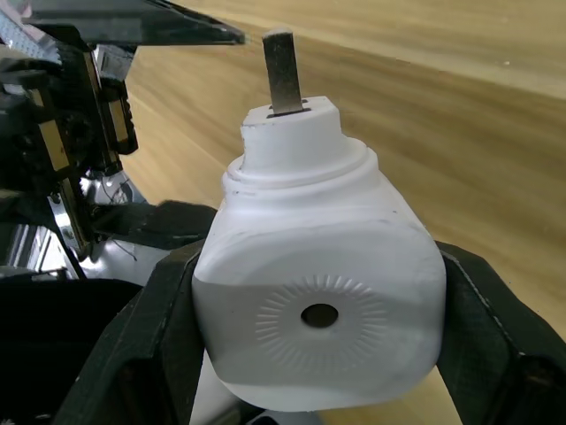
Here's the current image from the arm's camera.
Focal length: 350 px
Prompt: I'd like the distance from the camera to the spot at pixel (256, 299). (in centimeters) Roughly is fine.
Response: About 7 cm from the camera.

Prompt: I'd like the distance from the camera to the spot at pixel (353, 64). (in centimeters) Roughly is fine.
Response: About 30 cm from the camera.

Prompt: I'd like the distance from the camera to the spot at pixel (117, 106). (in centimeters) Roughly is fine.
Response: About 15 cm from the camera.

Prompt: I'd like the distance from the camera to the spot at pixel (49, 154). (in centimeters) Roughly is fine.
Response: About 12 cm from the camera.

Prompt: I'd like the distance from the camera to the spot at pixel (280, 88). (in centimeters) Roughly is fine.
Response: About 8 cm from the camera.

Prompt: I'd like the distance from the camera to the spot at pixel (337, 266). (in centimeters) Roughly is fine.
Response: About 7 cm from the camera.

